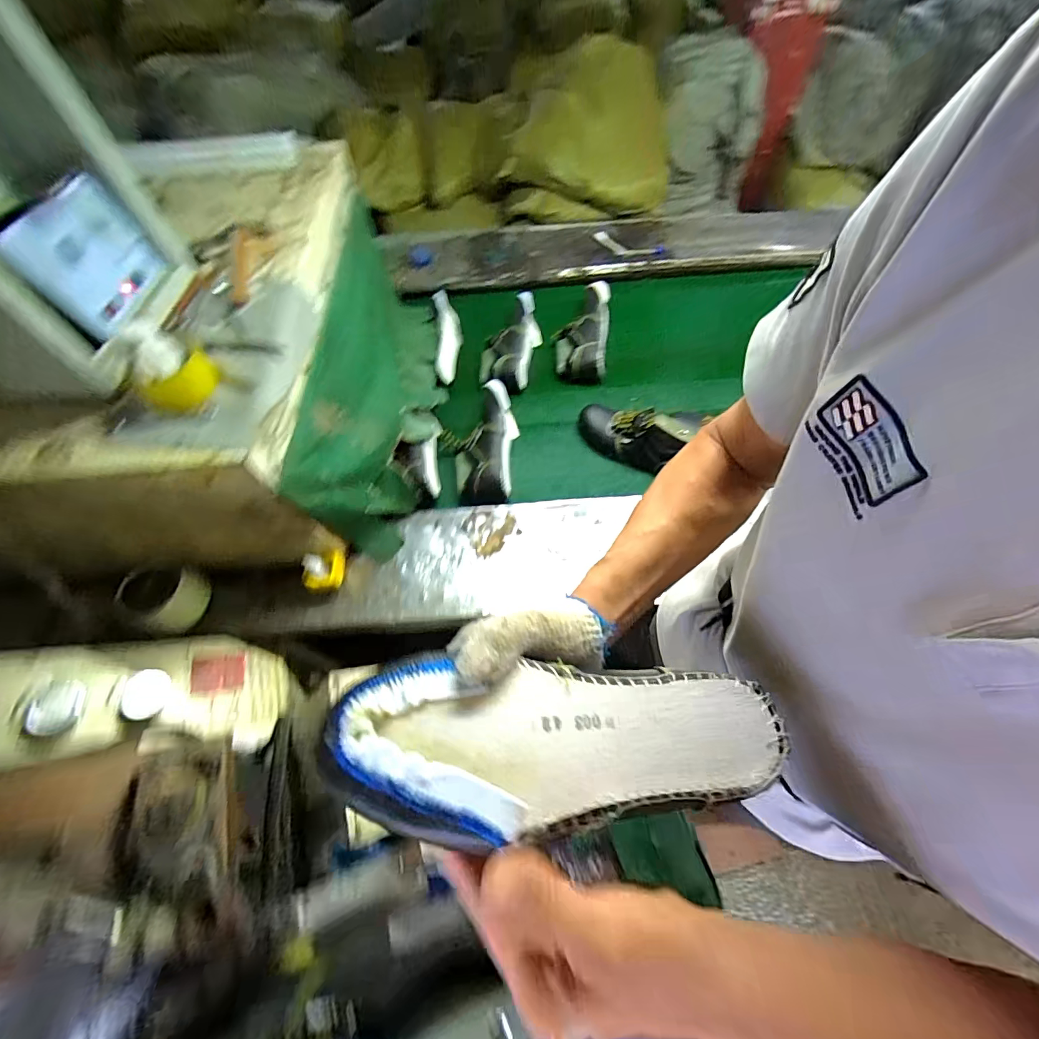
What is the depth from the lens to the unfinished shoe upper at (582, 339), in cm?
116.6
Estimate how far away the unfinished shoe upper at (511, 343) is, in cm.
114.4
